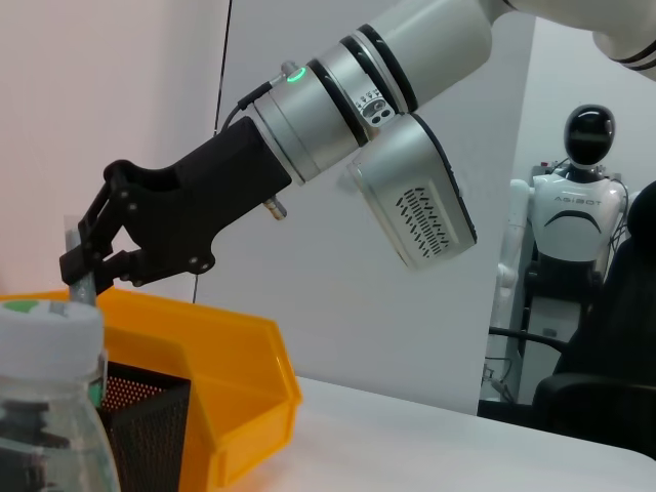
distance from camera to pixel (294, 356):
821mm
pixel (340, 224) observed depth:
800mm
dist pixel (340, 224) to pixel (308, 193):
60mm
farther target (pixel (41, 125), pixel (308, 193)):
Pixel (308, 193)
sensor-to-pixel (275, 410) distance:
478mm
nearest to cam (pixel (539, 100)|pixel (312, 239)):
Pixel (312, 239)
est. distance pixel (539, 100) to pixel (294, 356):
1968mm
